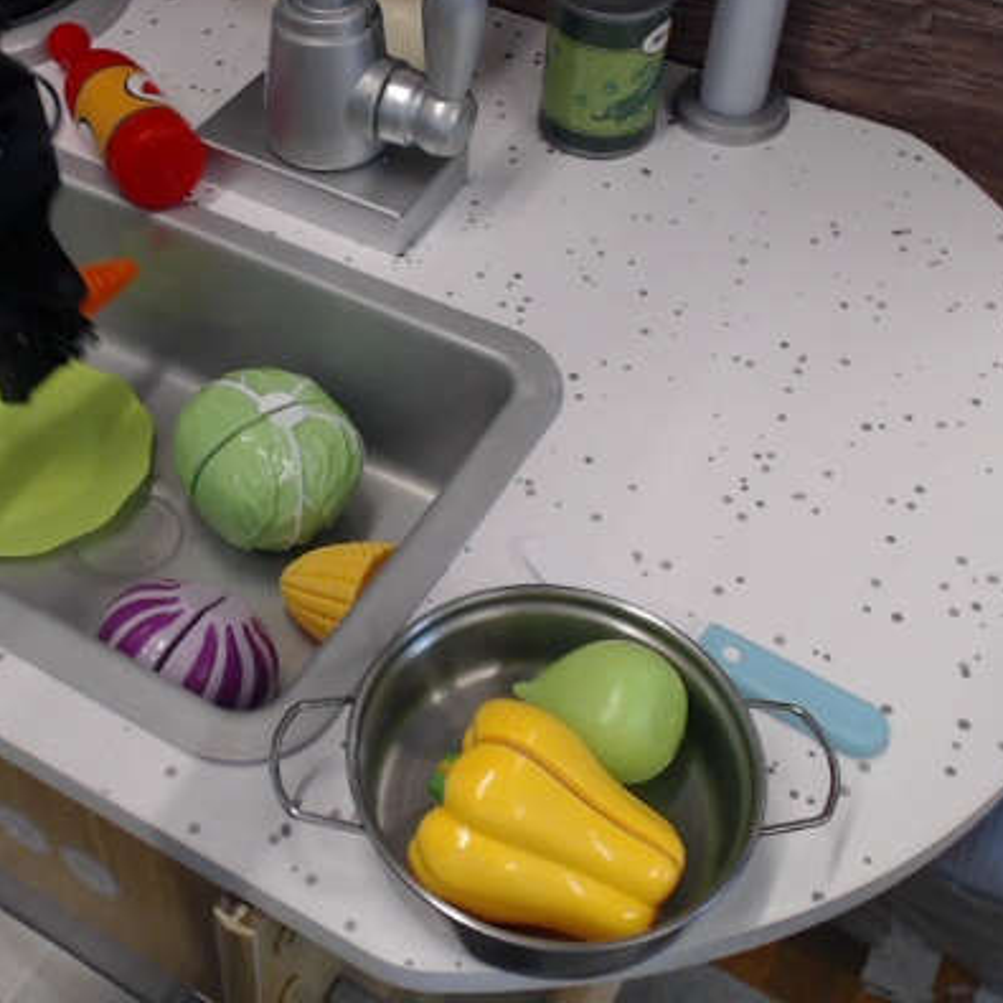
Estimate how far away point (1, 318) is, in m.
0.476
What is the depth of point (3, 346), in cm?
48.3
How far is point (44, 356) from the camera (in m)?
0.515
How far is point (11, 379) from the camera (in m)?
0.500
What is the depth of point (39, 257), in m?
0.472
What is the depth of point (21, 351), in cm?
48.5
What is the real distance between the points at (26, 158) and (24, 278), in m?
0.037
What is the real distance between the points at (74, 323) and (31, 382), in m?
0.050
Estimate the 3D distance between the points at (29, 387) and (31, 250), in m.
0.053
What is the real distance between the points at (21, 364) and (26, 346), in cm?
0.7
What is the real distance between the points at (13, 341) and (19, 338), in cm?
0.2
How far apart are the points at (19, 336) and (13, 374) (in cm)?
1.9
